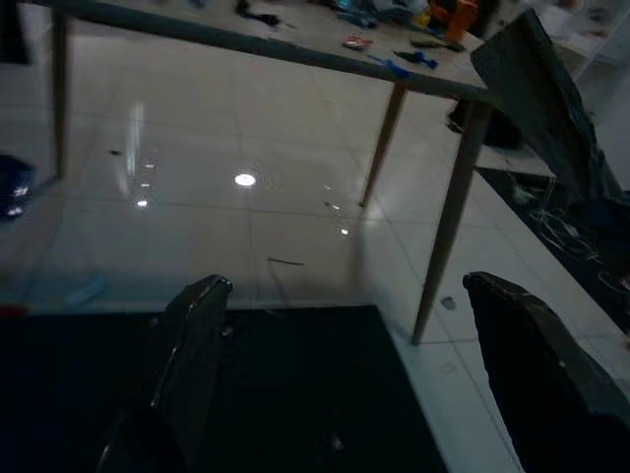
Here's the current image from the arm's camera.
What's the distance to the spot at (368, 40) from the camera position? approximately 29.1 inches
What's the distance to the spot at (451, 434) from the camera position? approximately 36.8 inches
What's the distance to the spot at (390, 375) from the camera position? approximately 39.4 inches
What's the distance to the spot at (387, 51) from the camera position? approximately 28.2 inches
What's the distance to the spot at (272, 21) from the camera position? approximately 25.7 inches
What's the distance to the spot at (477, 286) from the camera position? approximately 4.1 inches
